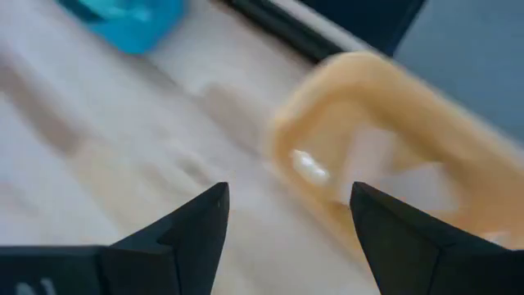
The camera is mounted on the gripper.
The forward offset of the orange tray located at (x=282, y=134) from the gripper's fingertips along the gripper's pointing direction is 98 mm.
